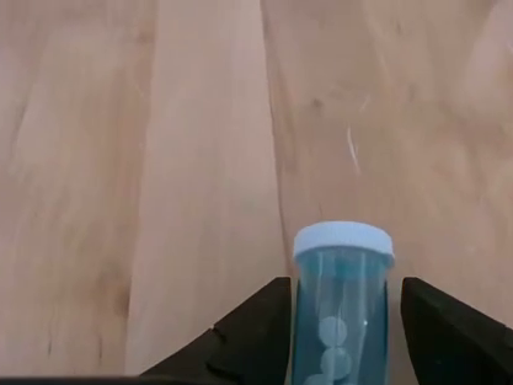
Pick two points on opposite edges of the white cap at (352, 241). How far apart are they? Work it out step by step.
True size ≈ 2.5 cm
Endpoints: (295, 238), (392, 244)
Size in the image = sqrt((392 - 295)^2 + (244 - 238)^2) = 97 px
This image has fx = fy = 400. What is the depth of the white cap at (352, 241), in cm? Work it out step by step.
Distance = focal length * true size / size in the image = 400 * 2.5 / 97 = 10.3 cm
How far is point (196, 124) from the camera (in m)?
0.147
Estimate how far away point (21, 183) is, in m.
0.135
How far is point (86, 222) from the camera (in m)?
0.128
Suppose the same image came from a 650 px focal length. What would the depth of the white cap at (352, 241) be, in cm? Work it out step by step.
Distance = focal length * true size / size in the image = 650 * 2.5 / 97 = 16.8 cm
